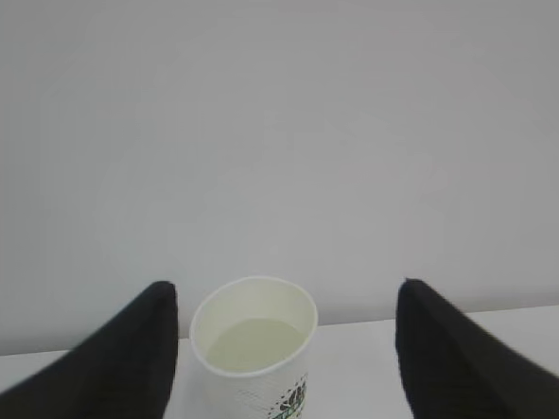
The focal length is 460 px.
[request] Of the cup at column 254, row 353 and the desk at column 354, row 379, which lies nearer to the camera?
[reply] cup
[request] Compute the norm of the vector from the desk at column 354, row 379 to the cup at column 254, row 353. Measure in cm. Digits only.
[reply] 12.6
[request] Checking: how far is the point at column 30, row 174 from my camera right now, in cm? Digits only.
[reply] 38.1
